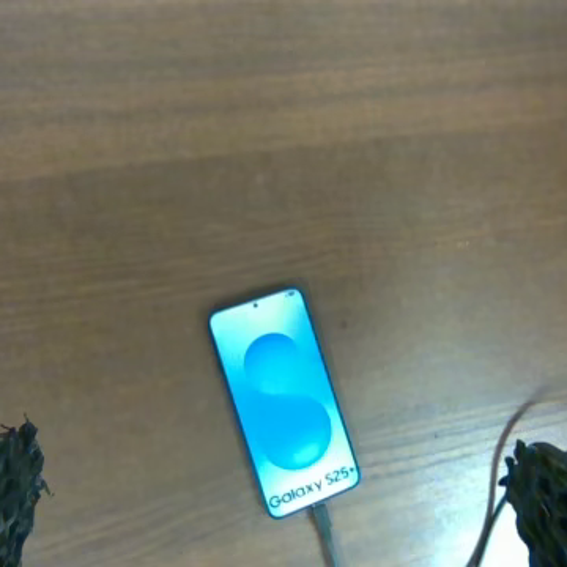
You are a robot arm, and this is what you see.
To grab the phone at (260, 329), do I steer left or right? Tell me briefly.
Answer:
Left, that's it.
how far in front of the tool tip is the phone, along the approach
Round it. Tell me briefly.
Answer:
Close to 25 centimeters.
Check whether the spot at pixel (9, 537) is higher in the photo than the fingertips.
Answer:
No.
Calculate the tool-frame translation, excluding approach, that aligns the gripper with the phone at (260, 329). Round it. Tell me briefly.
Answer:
It's 2 centimeters left and 12 centimeters down.
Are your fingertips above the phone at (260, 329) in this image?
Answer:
No.
